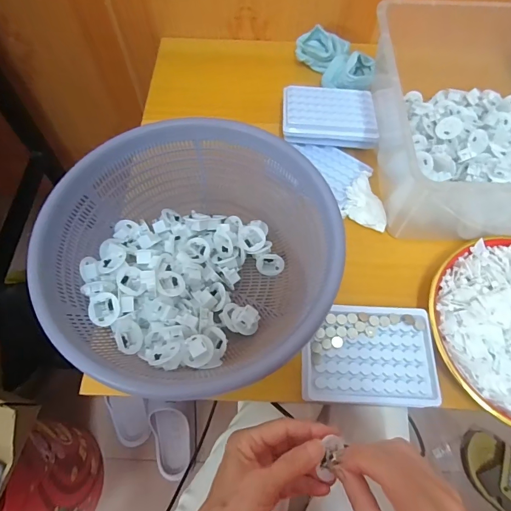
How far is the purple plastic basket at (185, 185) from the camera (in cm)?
39.5
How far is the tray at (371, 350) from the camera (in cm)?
38.5
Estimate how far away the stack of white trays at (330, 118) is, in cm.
53.1
